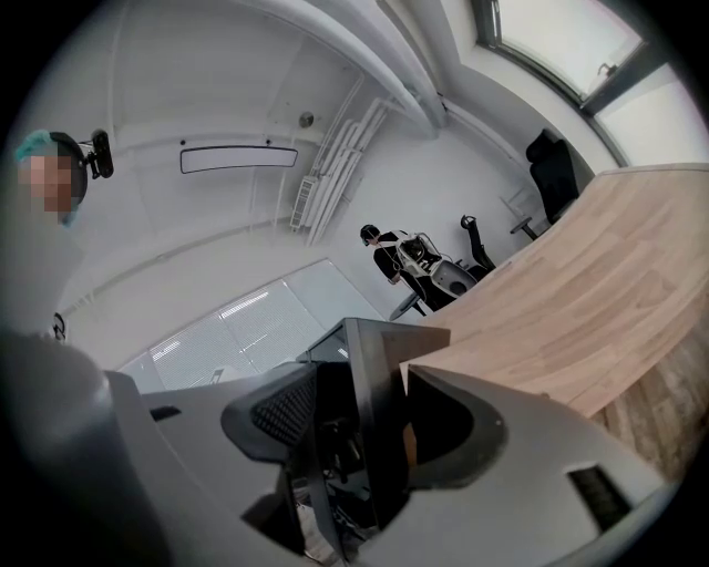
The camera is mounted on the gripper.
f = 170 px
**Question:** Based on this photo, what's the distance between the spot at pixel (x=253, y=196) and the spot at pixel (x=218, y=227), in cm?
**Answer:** 77.1 cm

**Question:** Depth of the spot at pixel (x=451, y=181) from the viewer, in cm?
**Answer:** 186.6 cm

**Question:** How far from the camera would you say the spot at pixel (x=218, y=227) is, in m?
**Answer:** 2.215 m

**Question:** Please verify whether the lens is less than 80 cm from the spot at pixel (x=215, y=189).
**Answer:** nope

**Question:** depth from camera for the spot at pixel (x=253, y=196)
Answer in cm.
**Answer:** 224.3 cm

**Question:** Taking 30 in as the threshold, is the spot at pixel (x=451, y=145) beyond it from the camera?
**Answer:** yep

